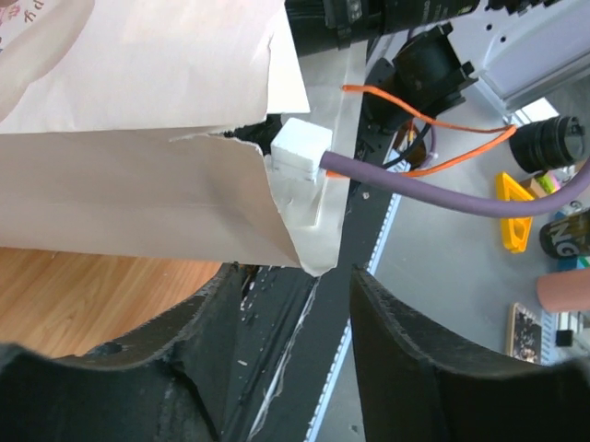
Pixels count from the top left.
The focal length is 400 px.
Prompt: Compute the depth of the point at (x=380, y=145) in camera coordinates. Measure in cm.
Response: It's about 53.3 centimetres away.

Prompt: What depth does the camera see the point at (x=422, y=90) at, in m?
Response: Maybe 0.450 metres.

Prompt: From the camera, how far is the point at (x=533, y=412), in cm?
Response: I'd estimate 4.0 centimetres.

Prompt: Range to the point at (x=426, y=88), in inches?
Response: Close to 17.5 inches.

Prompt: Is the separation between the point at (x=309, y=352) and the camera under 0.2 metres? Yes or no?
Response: no

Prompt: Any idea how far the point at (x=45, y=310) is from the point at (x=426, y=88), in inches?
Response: Roughly 16.7 inches in a straight line.

